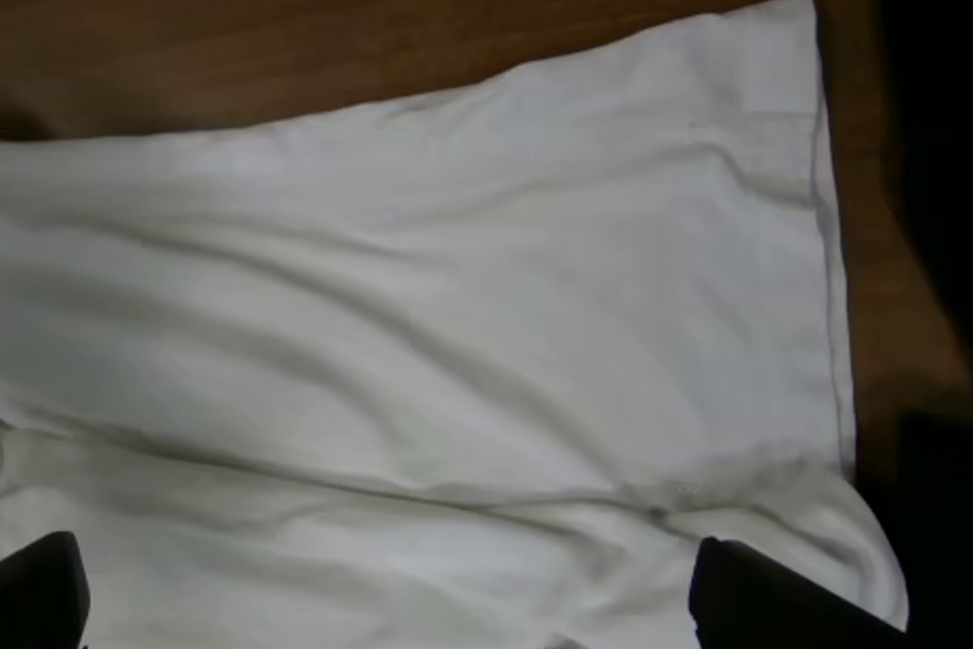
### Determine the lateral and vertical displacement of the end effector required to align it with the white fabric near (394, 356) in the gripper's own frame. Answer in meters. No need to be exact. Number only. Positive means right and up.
(-0.01, -0.09)

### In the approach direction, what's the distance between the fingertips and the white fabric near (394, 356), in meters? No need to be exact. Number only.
0.23

